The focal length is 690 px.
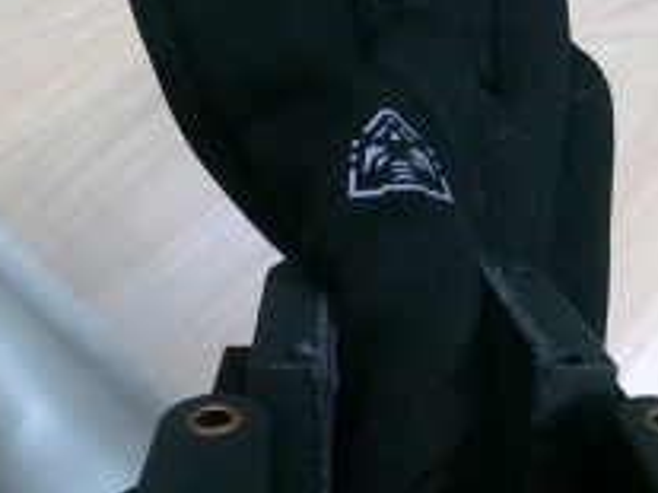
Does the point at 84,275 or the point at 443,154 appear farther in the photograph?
the point at 84,275

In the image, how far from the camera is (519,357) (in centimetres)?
8.1

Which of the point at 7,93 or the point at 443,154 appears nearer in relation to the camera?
the point at 443,154

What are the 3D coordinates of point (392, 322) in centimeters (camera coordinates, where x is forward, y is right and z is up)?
(9.0, 0.8, -1.0)

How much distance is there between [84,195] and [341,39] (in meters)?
0.197

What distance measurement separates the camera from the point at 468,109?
0.122 meters

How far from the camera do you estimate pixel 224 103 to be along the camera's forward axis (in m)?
0.108

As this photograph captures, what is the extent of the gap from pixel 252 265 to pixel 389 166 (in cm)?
18.5

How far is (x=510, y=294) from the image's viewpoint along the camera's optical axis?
0.295ft

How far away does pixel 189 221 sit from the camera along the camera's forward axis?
28.2cm

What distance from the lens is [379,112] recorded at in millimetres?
103

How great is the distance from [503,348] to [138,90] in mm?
255

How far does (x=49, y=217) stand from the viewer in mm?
275

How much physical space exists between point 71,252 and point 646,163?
0.849 ft

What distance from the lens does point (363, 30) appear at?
11.6 centimetres

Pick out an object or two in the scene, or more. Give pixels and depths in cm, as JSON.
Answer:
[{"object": "small white emblem", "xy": [398, 160], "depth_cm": 9.7}]

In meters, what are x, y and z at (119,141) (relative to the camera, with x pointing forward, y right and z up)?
(0.293, -0.088, 0.044)

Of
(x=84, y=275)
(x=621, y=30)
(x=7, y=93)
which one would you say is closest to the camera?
(x=84, y=275)
